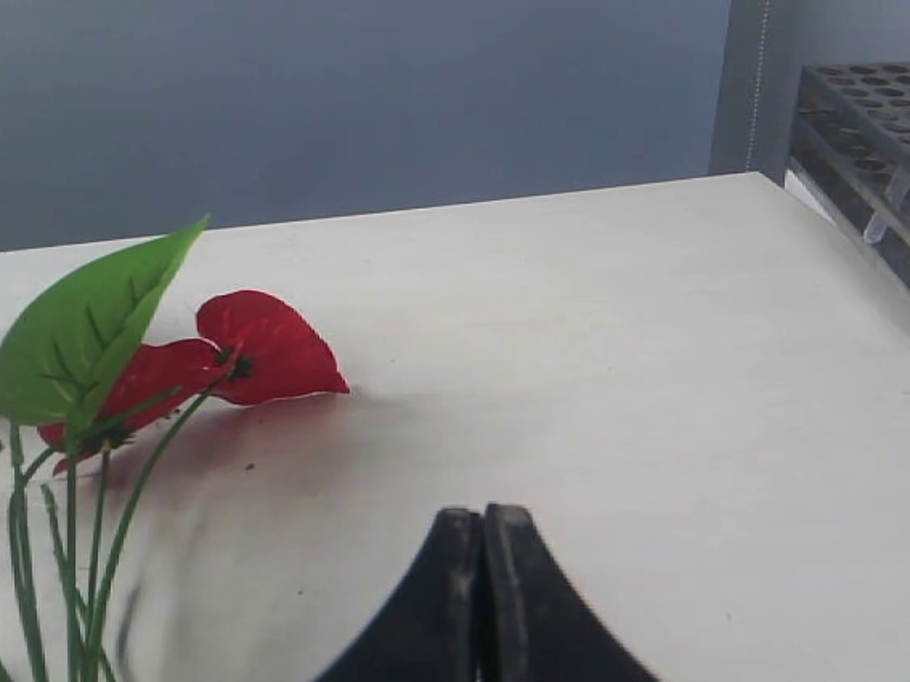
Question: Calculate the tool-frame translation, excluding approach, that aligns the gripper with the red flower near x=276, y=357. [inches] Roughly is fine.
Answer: left 4 inches; down 3 inches

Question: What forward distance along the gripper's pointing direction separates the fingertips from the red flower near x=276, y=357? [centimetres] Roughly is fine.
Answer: 29 centimetres

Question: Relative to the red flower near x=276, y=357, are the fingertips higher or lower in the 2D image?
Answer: lower

